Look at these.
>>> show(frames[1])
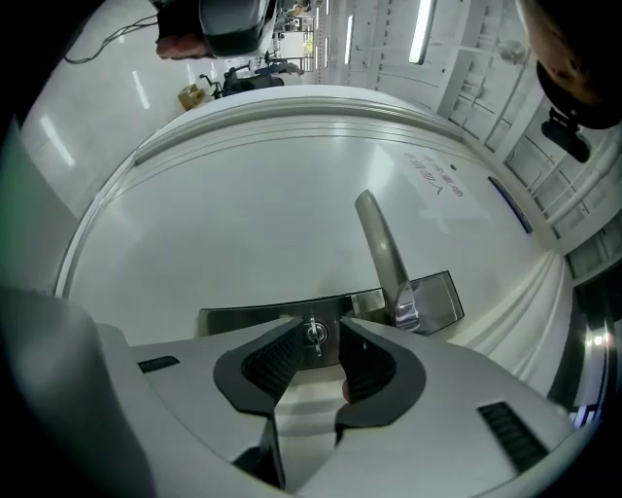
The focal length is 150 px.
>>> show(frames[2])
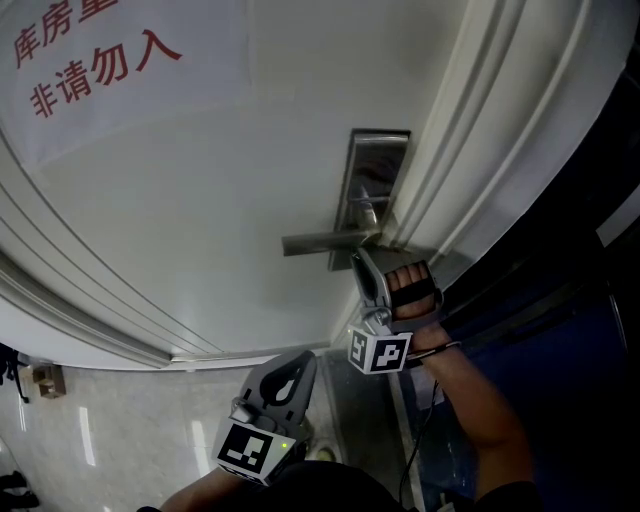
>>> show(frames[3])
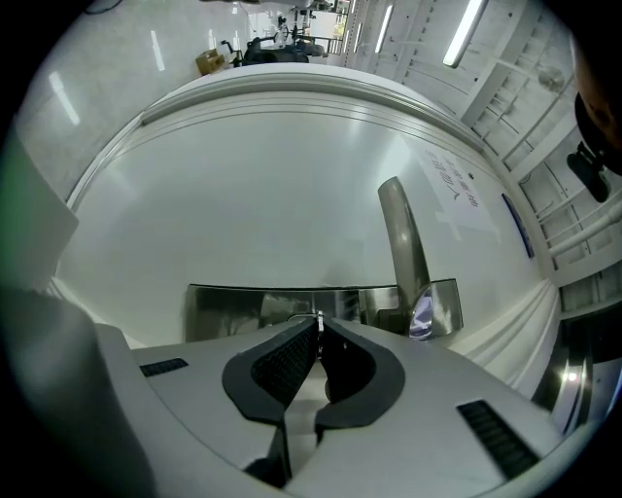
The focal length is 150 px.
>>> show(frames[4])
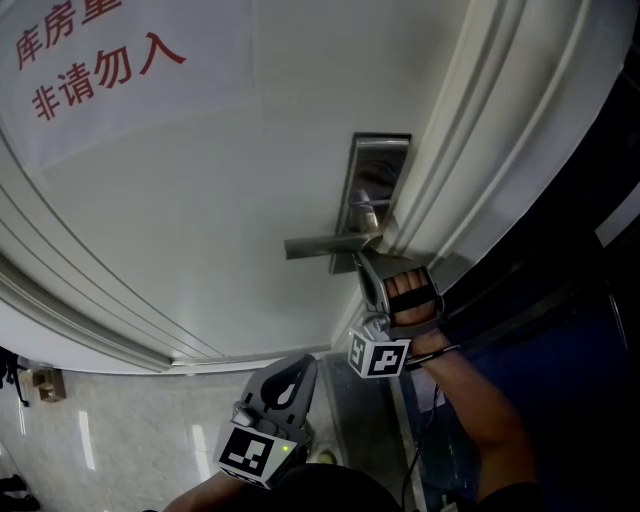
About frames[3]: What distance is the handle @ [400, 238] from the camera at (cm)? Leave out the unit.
11.1
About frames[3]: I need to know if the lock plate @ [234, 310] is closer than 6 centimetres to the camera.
no
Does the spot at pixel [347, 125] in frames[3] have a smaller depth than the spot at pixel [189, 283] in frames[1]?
no
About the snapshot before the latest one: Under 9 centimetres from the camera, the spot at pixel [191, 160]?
no
